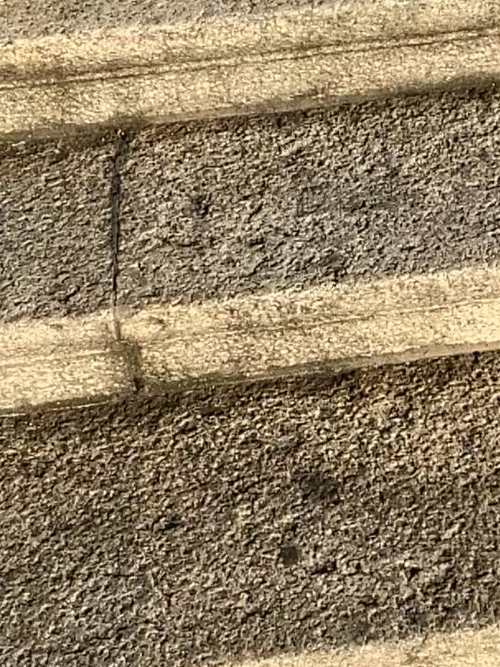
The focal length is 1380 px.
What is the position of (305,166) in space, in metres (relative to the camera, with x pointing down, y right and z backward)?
(-0.18, 0.06, -1.46)

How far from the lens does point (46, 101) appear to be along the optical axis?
151 cm

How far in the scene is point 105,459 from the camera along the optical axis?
4.44 ft

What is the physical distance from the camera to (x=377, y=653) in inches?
45.2

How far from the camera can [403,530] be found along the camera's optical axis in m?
1.22

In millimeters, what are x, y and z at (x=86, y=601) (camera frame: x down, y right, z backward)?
(229, -140, -1202)

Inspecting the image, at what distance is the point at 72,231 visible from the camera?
1408 mm

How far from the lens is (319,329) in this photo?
1.34m

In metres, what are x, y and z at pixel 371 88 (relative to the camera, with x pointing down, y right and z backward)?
(-0.27, 0.13, -1.51)

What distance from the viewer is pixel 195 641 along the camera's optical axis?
3.80 ft

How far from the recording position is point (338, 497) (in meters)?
1.27

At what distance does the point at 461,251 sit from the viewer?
1.30 meters
